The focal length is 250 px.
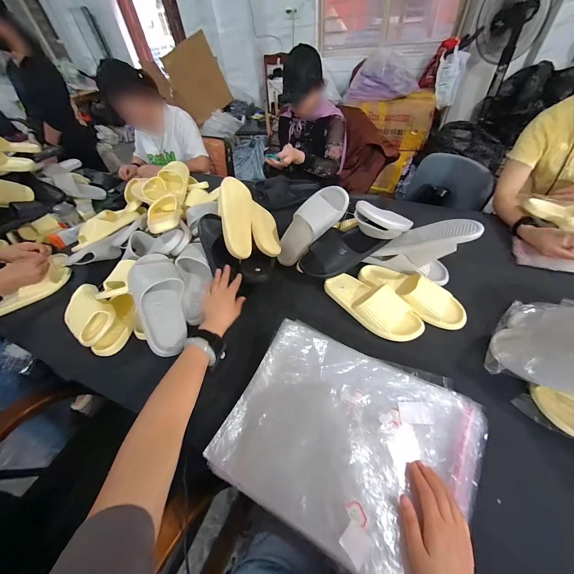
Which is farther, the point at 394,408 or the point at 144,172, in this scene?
the point at 144,172

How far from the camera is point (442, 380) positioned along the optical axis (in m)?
0.504

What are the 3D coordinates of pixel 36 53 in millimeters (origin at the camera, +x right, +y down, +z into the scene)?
(-1427, -1330, 1417)

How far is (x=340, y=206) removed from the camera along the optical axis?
25.40 inches

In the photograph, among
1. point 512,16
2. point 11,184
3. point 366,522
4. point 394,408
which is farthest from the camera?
point 512,16

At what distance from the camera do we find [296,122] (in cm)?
121.3

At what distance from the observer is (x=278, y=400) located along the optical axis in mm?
473

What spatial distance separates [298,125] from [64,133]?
1.574m

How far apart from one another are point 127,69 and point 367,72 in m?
1.574

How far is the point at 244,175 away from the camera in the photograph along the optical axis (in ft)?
8.313

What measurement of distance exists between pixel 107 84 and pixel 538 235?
1.886 meters

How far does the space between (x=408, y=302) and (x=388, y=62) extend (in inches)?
80.94

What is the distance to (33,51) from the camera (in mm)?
1399

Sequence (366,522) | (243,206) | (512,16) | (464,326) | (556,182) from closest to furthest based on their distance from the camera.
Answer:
1. (366,522)
2. (464,326)
3. (243,206)
4. (556,182)
5. (512,16)

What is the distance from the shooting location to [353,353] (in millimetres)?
503

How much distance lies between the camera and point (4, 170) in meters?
1.066

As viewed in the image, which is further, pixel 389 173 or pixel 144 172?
pixel 389 173

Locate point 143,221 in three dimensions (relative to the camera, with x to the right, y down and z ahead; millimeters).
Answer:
(-466, -211, 803)

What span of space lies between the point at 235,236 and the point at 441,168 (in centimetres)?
115.9

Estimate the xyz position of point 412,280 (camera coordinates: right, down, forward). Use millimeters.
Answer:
(322, -17, 637)

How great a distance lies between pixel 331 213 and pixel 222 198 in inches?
11.45

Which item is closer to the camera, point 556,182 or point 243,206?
point 243,206

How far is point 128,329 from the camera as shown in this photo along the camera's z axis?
2.061 ft
